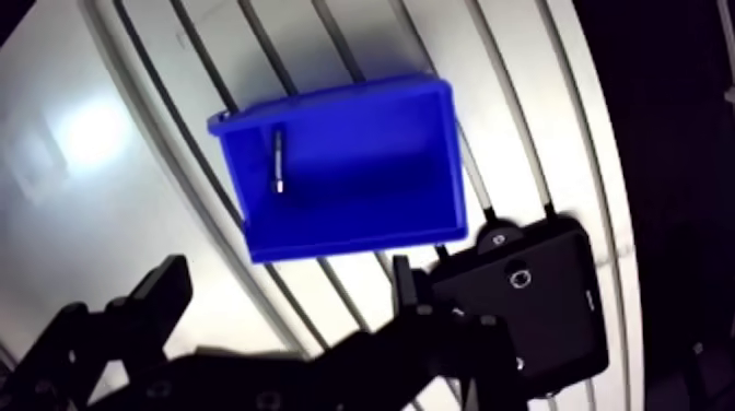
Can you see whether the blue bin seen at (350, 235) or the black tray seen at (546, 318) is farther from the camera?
black tray
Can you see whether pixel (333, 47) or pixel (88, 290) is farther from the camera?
pixel (88, 290)
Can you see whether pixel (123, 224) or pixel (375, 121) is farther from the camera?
pixel (123, 224)
